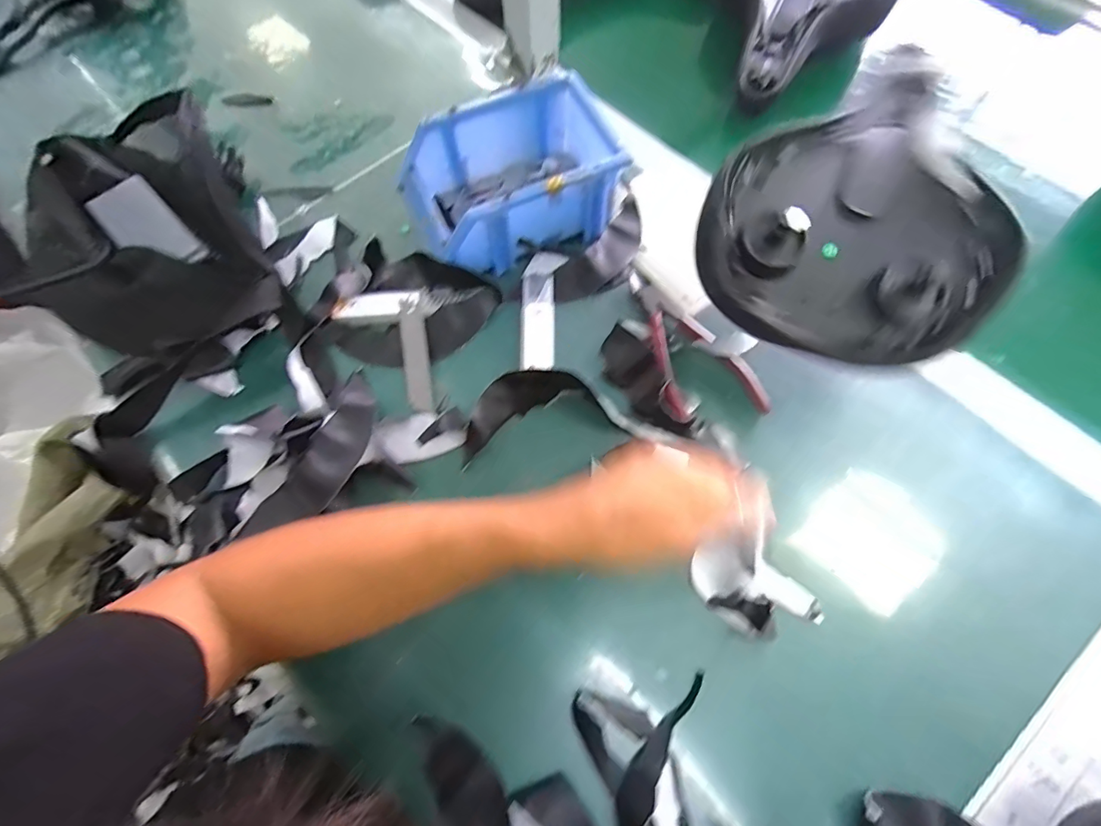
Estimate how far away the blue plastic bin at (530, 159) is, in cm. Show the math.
Edges: (409, 214), (618, 137)
Physical size: about 19.2 cm
Size in pixels = sqrt((618 - 409)^2 + (214 - 137)^2) = 223 px
Focal length: about 480 px
Distance from the camera = focal length * physical size / size in pixels = 480 * 19.2 / 223 = 41.3 cm
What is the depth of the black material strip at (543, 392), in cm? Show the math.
Edges: (462, 464), (666, 435)
Physical size: about 15.7 cm
Size in pixels = sqrt((666 - 462)^2 + (464 - 435)^2) = 206 px
Distance from the camera = focal length * physical size / size in pixels = 480 * 15.7 / 206 = 36.6 cm
